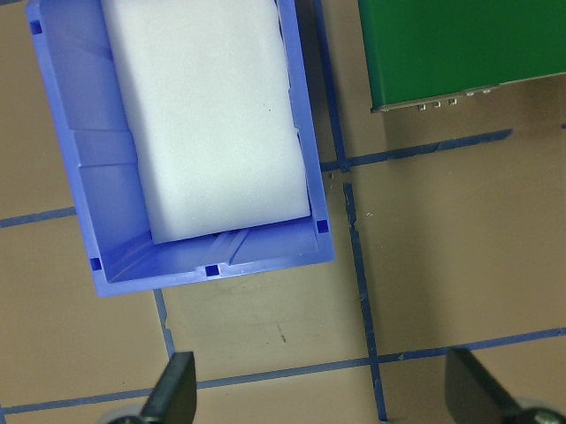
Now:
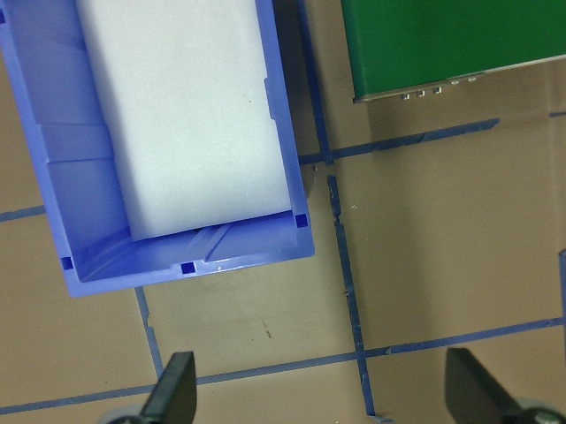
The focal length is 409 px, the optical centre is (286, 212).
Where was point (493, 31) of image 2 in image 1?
[508, 45]
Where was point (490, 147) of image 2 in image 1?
[503, 157]
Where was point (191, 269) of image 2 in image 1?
[215, 272]
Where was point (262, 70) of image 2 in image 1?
[283, 80]
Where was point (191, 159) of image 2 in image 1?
[212, 165]
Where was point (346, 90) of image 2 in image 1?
[363, 100]
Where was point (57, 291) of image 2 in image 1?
[78, 293]
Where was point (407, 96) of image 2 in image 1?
[423, 107]
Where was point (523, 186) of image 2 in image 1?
[535, 196]
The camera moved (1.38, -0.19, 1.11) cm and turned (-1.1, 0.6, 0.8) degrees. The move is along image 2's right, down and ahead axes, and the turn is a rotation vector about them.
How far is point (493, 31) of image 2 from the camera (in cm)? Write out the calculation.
Same point in image 1: (508, 45)
Lens distortion: small
Corrected for the turn = (508, 45) rotated by (1.1, -0.6, -0.8) degrees = (502, 34)
Disparity in x = 502 - 493 = 9 px, too small to triangulate
Estimated depth ~ 35.0 cm
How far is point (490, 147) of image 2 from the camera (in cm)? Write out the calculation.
Same point in image 1: (503, 157)
Lens distortion: small
Corrected for the turn = (503, 157) rotated by (1.1, -0.6, -0.8) degrees = (497, 146)
Disparity in x = 497 - 490 = 7 px, too small to triangulate
Estimated depth ~ 43.2 cm
